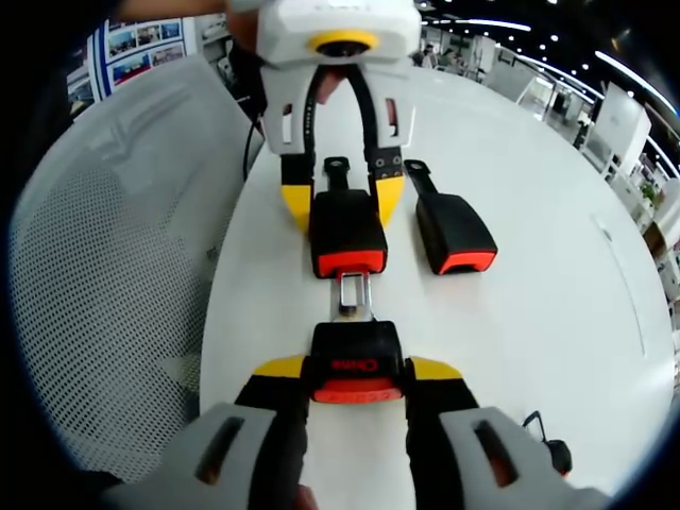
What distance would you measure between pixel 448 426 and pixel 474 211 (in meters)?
0.164

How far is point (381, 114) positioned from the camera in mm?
122

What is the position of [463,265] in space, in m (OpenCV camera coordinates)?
(0.085, 0.004, 0.150)

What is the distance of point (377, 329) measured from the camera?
120 mm

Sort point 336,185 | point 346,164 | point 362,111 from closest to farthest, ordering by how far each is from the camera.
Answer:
1. point 362,111
2. point 336,185
3. point 346,164

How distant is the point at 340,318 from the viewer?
0.457ft

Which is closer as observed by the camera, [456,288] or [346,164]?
[456,288]

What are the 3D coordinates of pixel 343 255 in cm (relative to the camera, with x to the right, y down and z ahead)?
(-0.2, -0.2, 14.1)

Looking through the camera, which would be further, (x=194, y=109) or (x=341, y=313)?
(x=194, y=109)

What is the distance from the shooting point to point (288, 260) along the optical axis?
169 millimetres

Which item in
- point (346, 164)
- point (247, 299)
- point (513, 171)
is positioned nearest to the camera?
point (247, 299)

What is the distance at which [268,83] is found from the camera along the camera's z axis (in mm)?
99

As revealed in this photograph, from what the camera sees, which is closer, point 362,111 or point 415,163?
point 362,111

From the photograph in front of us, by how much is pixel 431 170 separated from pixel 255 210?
20.3cm

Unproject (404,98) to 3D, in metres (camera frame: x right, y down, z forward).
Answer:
(0.037, -0.105, 0.116)

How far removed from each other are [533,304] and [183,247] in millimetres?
314

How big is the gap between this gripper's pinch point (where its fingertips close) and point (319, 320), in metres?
0.036

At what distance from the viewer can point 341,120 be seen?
12.96 inches

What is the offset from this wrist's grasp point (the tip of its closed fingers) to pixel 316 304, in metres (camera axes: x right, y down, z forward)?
(-0.025, -0.031, 0.023)

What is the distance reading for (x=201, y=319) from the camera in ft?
0.532

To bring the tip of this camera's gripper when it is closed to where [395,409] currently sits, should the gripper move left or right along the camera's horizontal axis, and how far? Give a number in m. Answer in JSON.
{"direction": "right", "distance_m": 0.024}

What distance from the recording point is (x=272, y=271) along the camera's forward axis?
0.536 ft

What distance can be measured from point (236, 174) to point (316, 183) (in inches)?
4.43

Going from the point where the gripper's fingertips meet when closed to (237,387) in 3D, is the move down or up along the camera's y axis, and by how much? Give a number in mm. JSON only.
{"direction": "down", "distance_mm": 20}

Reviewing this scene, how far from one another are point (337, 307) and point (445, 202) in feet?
0.399

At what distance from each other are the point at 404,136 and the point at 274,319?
15.2 centimetres

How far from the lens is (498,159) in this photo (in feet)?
0.911
